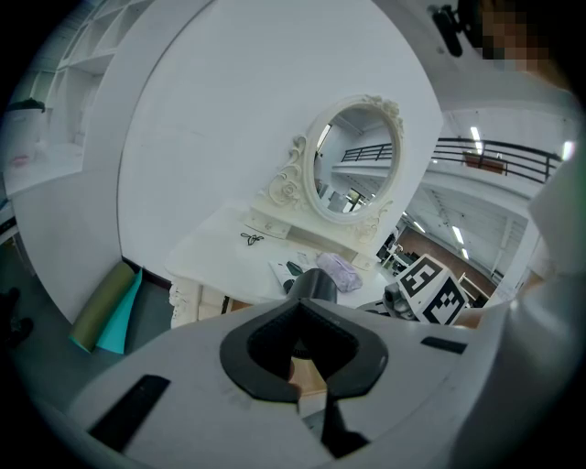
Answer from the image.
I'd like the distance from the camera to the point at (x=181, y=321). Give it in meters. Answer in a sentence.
In this image, the depth of the point at (x=181, y=321) is roughly 0.303 metres.

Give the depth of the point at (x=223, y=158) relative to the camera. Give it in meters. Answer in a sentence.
The estimated depth of the point at (x=223, y=158) from the camera is 0.514 metres.

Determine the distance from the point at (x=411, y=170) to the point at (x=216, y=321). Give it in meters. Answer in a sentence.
From the point at (x=411, y=170) to the point at (x=216, y=321) it is 1.044 metres.

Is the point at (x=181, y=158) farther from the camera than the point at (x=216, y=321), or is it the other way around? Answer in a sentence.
Of the point at (x=181, y=158) and the point at (x=216, y=321), the one with the larger depth is the point at (x=181, y=158).

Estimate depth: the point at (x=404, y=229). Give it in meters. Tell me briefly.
The point at (x=404, y=229) is at a depth of 5.660 metres.

